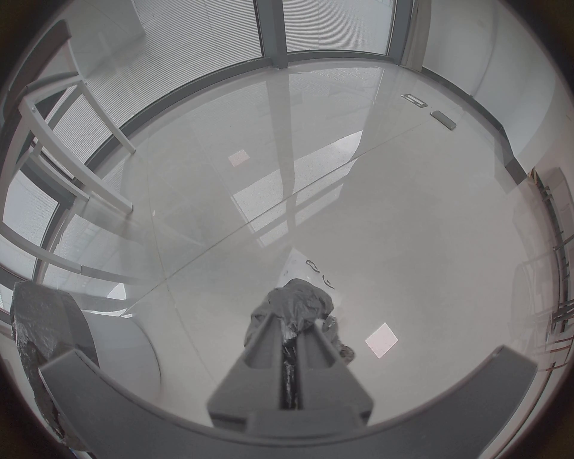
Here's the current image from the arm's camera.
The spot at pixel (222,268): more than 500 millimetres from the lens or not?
no
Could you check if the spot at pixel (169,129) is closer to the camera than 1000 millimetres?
yes
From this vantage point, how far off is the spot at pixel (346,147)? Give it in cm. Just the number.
31.4
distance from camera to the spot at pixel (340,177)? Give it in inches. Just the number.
11.0
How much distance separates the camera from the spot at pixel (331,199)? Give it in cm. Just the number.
26.2
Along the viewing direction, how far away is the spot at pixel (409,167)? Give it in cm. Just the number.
28.3
